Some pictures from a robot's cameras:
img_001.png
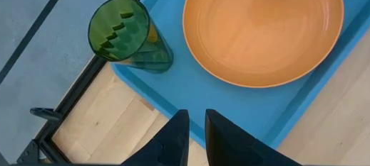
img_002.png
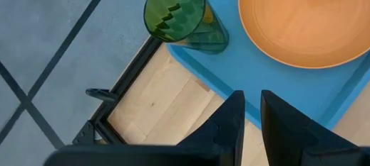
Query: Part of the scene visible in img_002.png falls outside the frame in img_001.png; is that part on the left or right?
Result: left
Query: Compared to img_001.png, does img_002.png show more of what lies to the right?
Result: no
